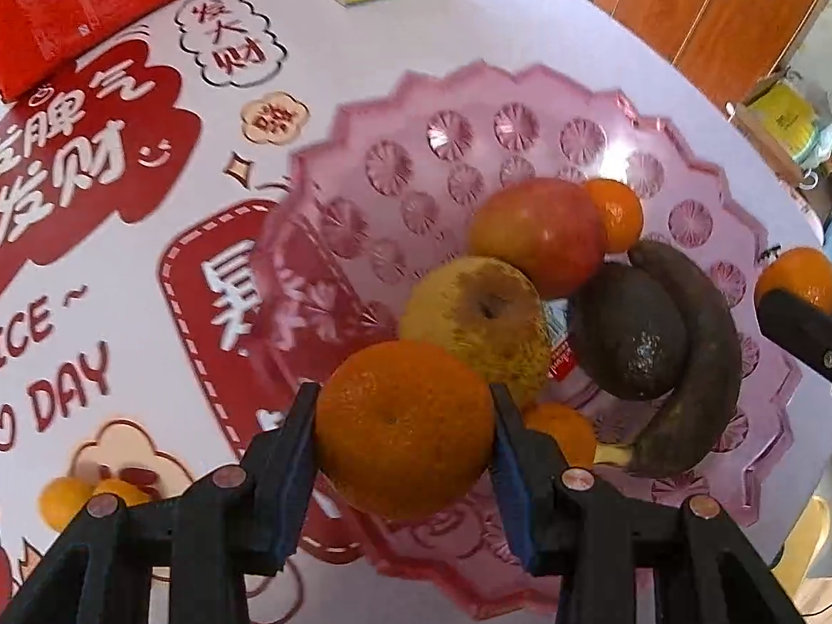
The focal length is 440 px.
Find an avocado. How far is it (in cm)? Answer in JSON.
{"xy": [630, 334], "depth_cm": 18.2}
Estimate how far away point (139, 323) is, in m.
0.223
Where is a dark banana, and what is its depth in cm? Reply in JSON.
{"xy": [694, 371], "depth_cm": 16.8}
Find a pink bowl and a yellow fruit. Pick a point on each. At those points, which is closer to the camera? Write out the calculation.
Pink bowl: at (470, 138), depth ~ 23.9 cm
Yellow fruit: at (475, 318), depth ~ 16.4 cm
Compare the depths: 16.4 < 23.9
Answer: yellow fruit
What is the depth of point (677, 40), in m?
1.262
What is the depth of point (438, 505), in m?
0.092
